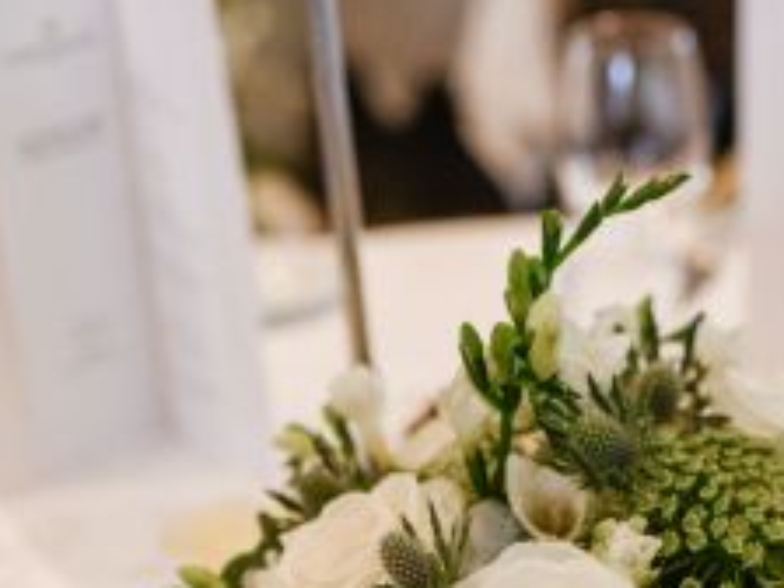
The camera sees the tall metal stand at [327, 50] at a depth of 125.2 cm.
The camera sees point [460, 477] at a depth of 101.0 cm.
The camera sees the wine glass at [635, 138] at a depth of 159.3 cm.
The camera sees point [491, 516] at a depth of 99.1 cm.
